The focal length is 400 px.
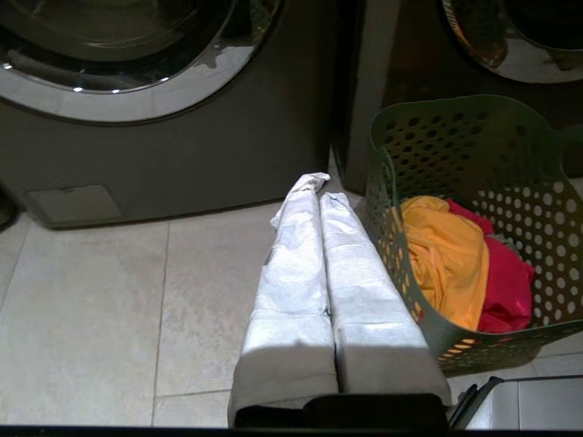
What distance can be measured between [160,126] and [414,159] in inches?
18.17

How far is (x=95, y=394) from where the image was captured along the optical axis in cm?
67.6

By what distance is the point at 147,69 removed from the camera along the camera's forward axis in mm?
597

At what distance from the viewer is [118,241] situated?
0.86 m

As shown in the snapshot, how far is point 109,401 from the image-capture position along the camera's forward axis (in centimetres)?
66.9

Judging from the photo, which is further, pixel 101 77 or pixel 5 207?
pixel 5 207

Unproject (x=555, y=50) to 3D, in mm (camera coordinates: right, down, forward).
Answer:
(413, -263, 623)

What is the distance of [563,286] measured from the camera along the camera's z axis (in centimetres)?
58.4

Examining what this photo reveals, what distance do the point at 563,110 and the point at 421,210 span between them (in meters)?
0.34

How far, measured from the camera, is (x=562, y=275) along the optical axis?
58.7cm

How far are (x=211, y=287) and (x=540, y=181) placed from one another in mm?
613

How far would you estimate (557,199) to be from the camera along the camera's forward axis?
1.940ft

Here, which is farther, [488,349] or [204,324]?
[204,324]

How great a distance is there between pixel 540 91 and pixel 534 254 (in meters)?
0.29

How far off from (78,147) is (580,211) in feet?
2.60

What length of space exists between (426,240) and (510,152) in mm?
217

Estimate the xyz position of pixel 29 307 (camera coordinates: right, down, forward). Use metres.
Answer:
(-0.530, 0.179, 0.771)

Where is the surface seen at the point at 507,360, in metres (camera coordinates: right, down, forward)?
(0.354, 0.233, 0.648)

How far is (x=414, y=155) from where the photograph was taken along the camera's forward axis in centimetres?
73.4

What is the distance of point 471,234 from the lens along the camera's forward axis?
658 mm

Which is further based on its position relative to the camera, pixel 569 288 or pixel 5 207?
pixel 5 207
